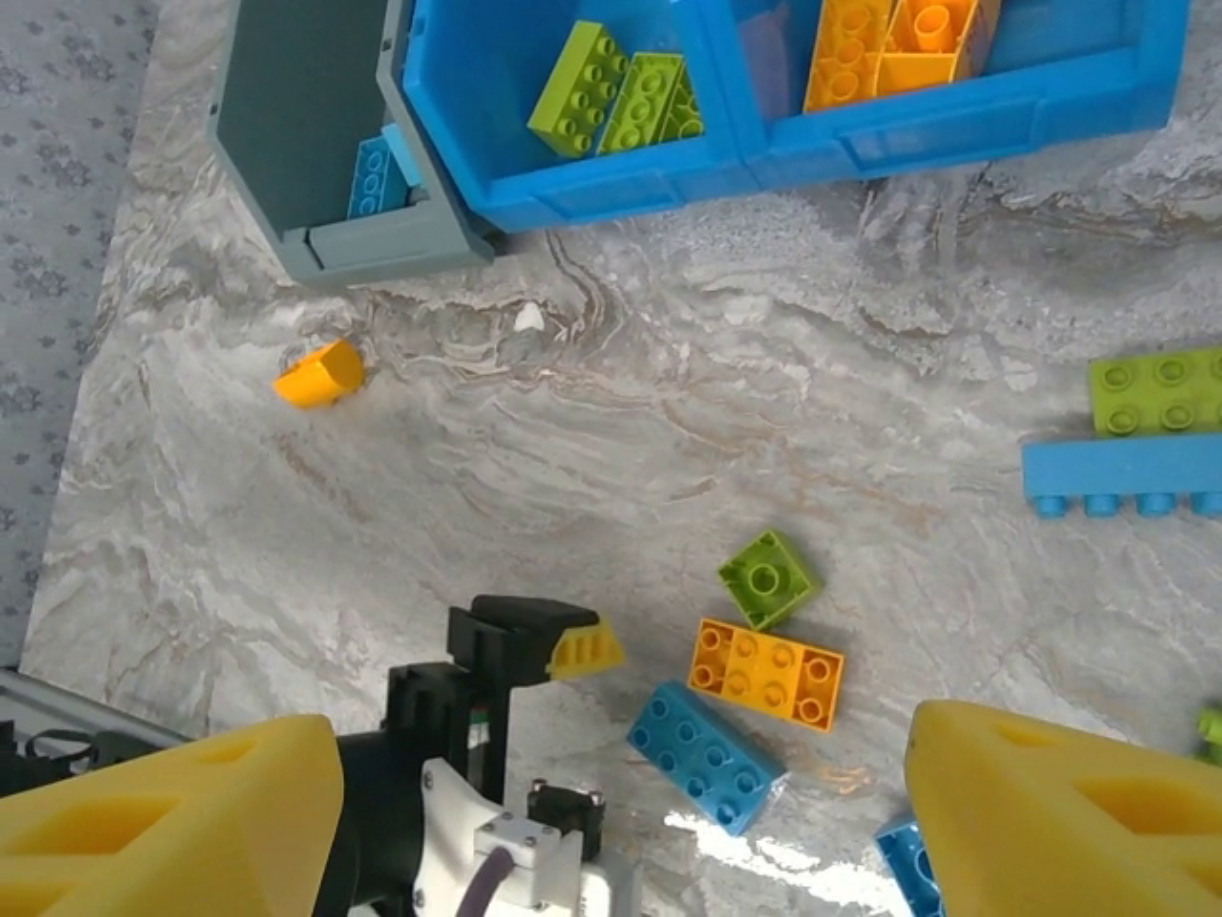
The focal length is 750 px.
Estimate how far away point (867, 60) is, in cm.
32.7
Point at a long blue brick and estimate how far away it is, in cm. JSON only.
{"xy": [1123, 472], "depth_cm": 25.0}
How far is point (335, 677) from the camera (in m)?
0.463
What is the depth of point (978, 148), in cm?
29.4
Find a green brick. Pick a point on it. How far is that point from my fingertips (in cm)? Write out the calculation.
Where the fingertips would meet: pixel (622, 741), depth ≈ 9.3 cm
Green brick: pixel (1158, 390), depth ≈ 25.9 cm
Forward = object depth - fingertip depth = 25.9 - 9.3 = 16.6 cm
Right of the fingertips ≈ 19.0 cm
Down from the fingertips ≈ -5.9 cm
Total distance = √(forward² + right² + down²) = √(16.6² + 19.0² + (-5.9)²) = 25.9 cm
